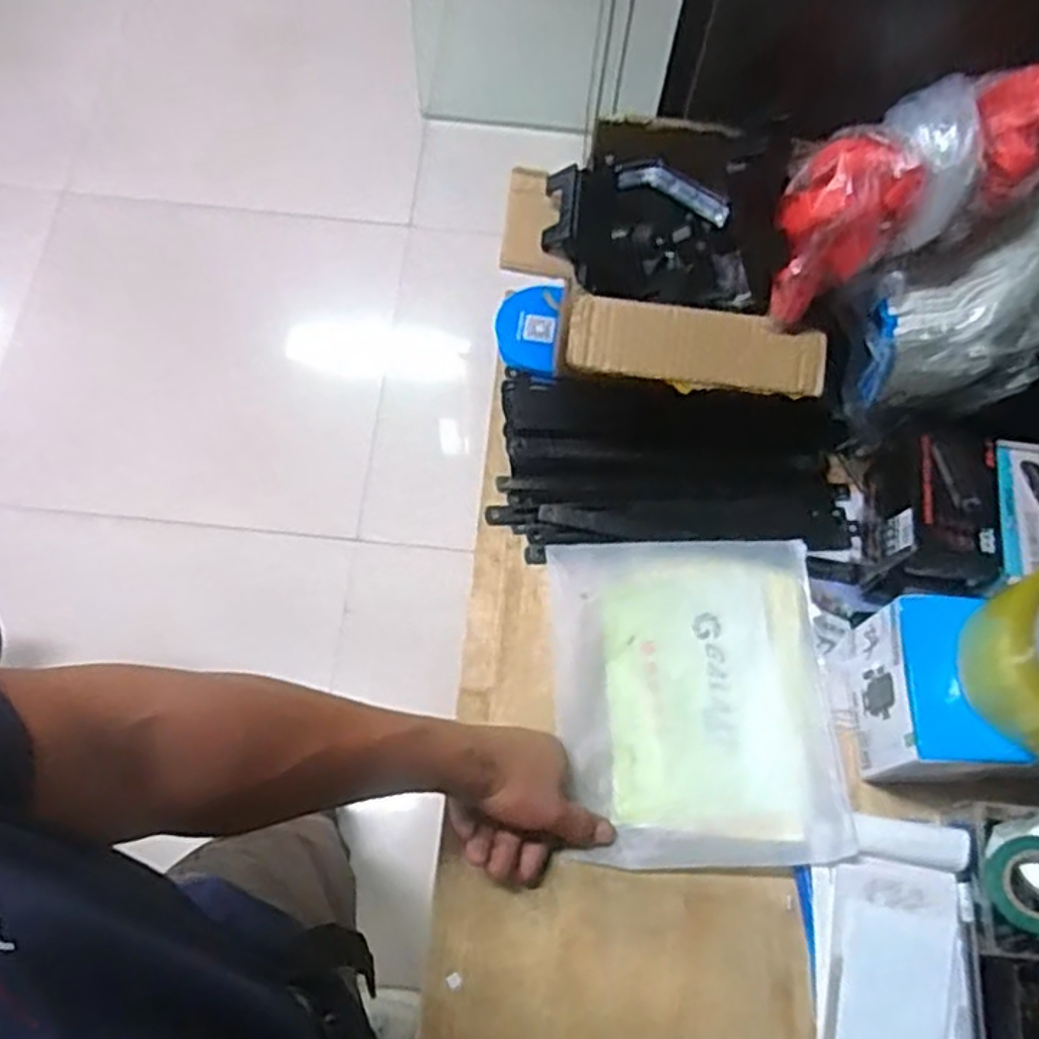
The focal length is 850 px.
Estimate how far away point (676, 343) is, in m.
0.61
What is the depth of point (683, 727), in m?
0.63
